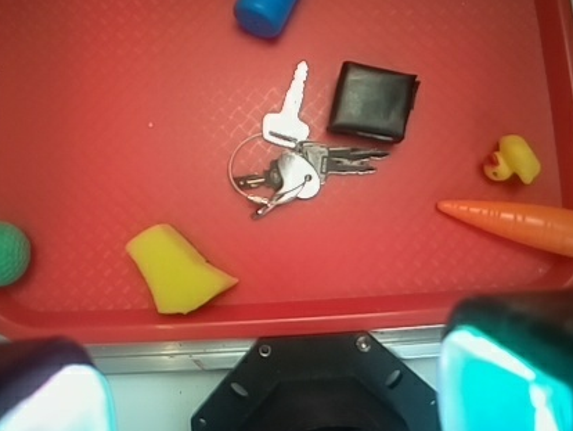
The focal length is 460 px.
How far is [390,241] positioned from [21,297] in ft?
0.777

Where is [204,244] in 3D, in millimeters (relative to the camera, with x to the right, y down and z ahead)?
(-52, 18, 287)

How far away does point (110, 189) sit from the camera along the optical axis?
0.948 ft

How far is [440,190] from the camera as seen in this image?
0.292 metres

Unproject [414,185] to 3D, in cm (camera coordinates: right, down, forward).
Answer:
(8.2, -1.9, 29.2)

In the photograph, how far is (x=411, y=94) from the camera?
0.274 metres

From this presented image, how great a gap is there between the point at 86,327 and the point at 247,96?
0.174 m

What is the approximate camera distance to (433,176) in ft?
0.961

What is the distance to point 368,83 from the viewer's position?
27.4cm

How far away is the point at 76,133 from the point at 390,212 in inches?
8.23

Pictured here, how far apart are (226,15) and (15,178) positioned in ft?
0.571

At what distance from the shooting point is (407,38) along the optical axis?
29.9cm

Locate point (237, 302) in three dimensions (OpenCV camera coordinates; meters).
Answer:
(-0.031, 0.054, 0.285)

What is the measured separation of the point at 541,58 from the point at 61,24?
325mm

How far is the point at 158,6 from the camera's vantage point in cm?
29.8

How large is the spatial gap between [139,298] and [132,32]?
0.573ft

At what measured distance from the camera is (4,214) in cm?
28.6

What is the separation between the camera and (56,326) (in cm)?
26.9
